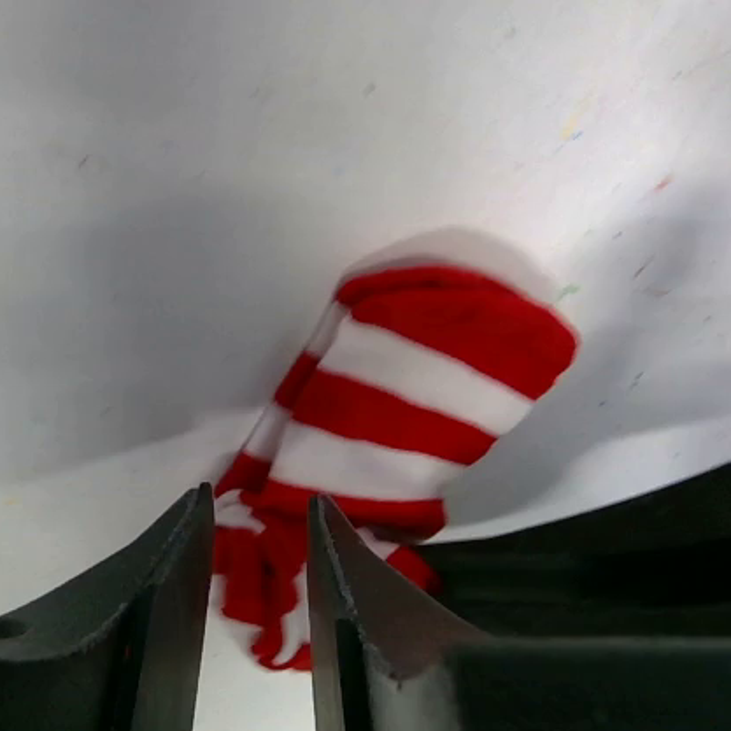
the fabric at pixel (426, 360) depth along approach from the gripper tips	0.049 meters
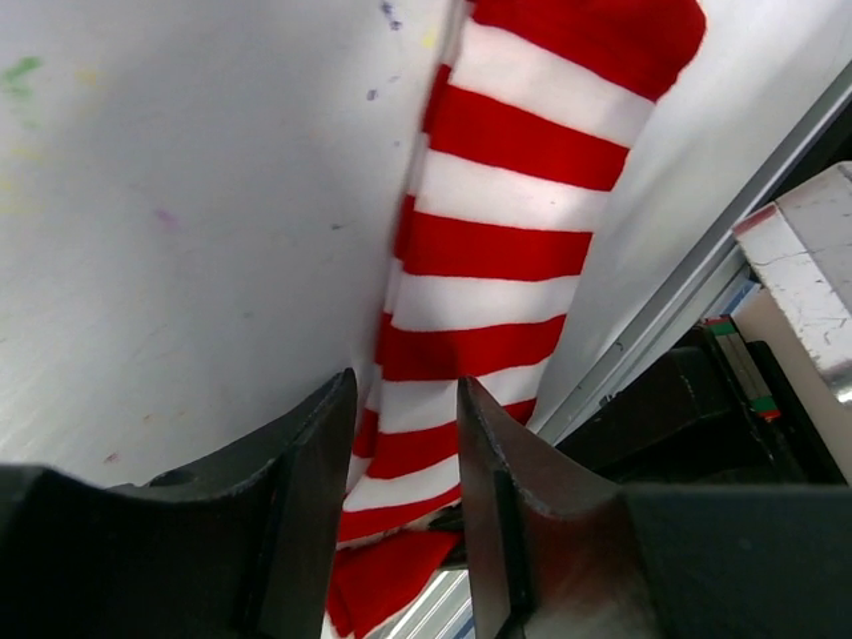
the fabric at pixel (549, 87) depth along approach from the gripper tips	0.053 meters
